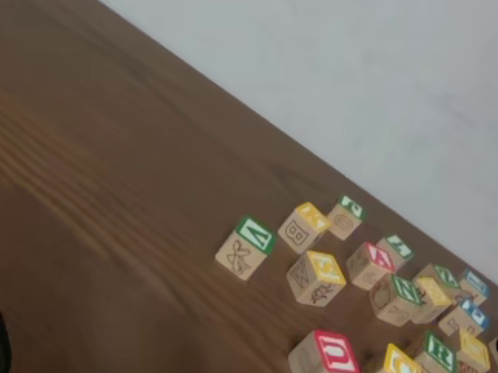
- the pale block located at [302, 228] horizontal side vs hand: Right
- forward gap from the fingertips along the tool axis to the pale block located at [302, 228]: 11.5 in
